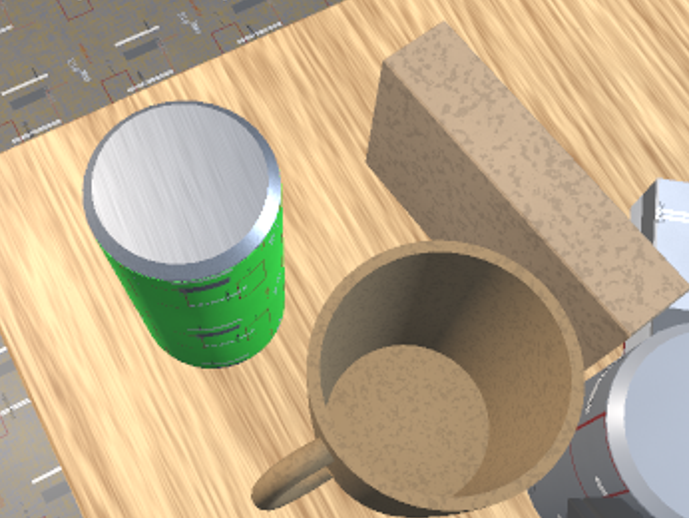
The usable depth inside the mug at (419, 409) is 9.9 cm.
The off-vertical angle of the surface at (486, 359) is 4 degrees.
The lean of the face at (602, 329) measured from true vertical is 0 degrees.
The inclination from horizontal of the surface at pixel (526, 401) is 87 degrees.
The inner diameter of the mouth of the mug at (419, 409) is 8.4 cm.
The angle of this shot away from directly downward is 22 degrees.
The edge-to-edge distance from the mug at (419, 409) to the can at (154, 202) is 2.6 cm.
